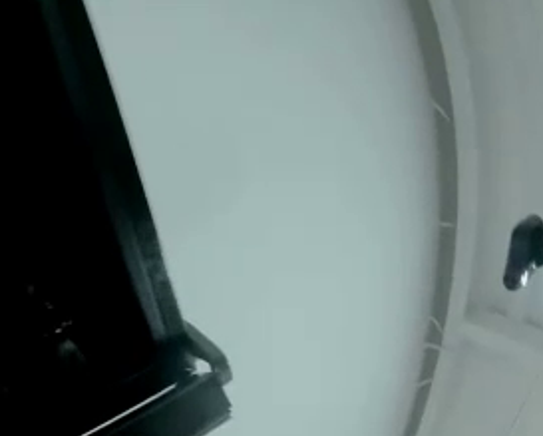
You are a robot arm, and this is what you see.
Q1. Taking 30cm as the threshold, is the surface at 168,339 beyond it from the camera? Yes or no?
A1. No

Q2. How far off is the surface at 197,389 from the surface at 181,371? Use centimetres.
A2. 2.2cm

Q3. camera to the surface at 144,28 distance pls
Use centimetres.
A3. 57.5cm

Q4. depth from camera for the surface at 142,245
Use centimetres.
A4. 19.9cm

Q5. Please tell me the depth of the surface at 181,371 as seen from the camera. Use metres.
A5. 0.219m

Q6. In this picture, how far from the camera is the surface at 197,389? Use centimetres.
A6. 20.9cm

